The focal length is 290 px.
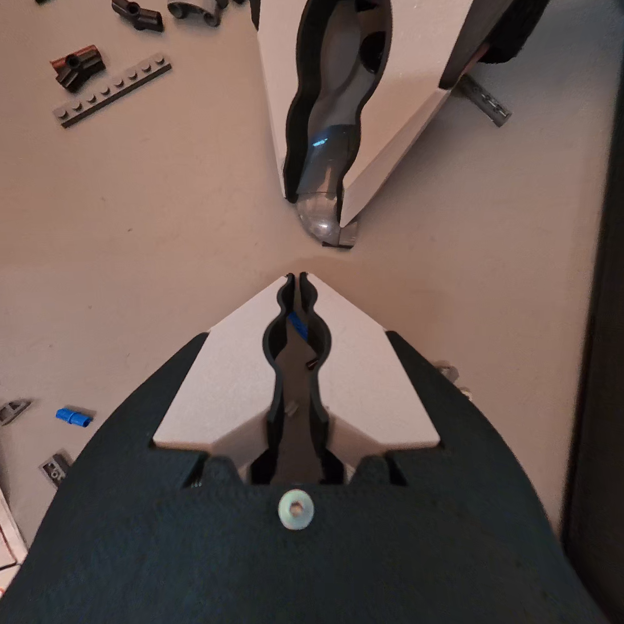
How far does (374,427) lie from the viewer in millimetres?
68

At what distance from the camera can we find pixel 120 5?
5.51 inches

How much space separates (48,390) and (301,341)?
0.13 m

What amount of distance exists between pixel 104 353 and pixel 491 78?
258mm

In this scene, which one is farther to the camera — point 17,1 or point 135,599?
point 17,1

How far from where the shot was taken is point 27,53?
0.14 meters

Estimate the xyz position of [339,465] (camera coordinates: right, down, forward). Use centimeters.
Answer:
(1.3, 8.0, 15.4)

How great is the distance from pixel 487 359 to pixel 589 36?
0.643 ft

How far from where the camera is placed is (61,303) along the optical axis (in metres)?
0.14

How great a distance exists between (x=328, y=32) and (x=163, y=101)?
91mm

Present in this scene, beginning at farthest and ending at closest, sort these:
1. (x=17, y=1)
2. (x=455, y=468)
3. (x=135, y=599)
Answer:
(x=17, y=1) > (x=455, y=468) > (x=135, y=599)

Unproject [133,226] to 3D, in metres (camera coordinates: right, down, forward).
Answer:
(-0.093, -0.044, 0.146)

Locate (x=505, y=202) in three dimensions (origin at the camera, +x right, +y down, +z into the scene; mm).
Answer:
(107, -61, 168)

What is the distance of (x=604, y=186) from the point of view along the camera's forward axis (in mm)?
174

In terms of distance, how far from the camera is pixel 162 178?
14.8 centimetres

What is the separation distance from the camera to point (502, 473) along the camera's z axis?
60mm

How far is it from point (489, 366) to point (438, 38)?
0.15 meters

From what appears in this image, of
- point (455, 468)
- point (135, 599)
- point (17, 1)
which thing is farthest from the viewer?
point (17, 1)

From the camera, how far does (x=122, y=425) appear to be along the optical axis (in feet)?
0.21

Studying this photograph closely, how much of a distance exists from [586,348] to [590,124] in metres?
0.13

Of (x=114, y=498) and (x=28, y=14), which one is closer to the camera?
(x=114, y=498)

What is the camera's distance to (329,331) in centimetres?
9.6

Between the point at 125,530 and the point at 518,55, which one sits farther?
the point at 518,55
